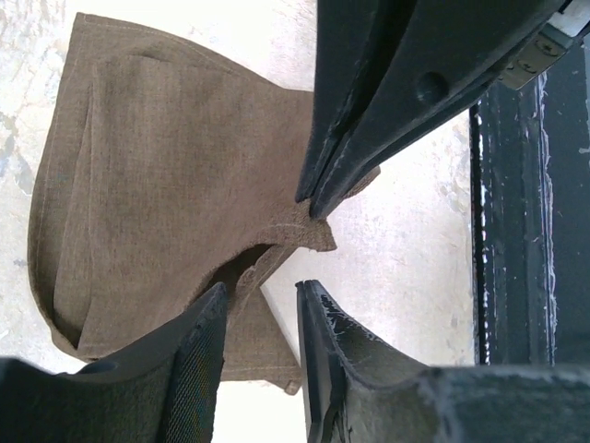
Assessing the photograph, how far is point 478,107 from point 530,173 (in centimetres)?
7.7

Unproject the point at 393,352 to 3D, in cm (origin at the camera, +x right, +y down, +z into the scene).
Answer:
(2.1, 2.8, 8.4)

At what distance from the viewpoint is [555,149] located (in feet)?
1.214

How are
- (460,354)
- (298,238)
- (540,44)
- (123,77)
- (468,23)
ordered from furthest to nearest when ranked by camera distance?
(460,354), (123,77), (298,238), (540,44), (468,23)

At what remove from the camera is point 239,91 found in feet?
1.085

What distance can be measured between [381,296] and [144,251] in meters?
0.195

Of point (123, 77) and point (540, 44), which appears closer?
point (540, 44)

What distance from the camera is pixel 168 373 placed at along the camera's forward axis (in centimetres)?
7.5

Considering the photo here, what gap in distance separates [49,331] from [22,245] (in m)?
0.067

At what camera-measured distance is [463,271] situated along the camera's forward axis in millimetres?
350

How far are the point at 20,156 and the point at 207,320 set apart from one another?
0.277 m

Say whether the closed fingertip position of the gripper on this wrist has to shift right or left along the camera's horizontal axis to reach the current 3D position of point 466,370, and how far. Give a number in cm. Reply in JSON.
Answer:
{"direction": "right", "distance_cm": 2.5}

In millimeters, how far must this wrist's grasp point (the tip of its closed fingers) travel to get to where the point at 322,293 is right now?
25

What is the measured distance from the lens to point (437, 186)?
13.95 inches

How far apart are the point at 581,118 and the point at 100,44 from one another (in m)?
0.436

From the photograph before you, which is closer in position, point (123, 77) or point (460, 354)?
point (123, 77)

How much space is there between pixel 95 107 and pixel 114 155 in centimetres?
3.7

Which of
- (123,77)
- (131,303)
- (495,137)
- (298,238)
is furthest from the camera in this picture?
(495,137)

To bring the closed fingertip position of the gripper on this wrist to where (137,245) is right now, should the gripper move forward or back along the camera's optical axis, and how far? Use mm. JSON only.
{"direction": "forward", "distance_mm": 150}

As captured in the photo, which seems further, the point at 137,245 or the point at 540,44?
the point at 137,245

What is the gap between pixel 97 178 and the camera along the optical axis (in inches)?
11.46

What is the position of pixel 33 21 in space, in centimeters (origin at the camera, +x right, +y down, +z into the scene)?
(-20.9, -16.0, 31.2)

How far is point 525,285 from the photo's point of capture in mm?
352

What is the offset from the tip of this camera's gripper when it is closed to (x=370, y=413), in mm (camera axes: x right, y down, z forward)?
(20, -2, -97)

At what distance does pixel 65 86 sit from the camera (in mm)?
309

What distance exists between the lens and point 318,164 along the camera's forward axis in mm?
136

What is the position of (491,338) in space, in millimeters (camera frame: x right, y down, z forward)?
(171, 101, 343)
